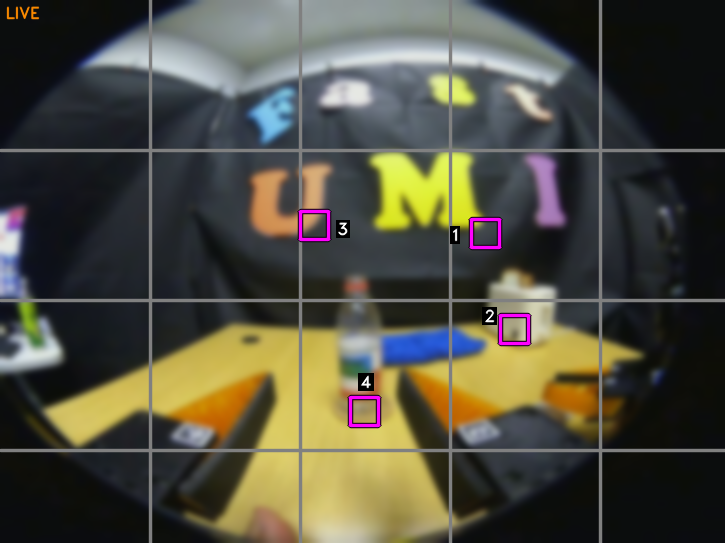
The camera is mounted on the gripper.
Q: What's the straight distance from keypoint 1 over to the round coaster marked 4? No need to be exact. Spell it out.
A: Six hundred fourteen millimetres
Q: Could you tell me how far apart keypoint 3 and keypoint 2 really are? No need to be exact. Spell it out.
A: Six hundred seventeen millimetres
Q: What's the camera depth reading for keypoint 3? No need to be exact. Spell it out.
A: Six hundred seventy-one millimetres
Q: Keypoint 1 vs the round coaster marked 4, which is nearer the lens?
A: The round coaster marked 4
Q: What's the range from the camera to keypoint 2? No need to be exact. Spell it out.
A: Four hundred sixty-four millimetres
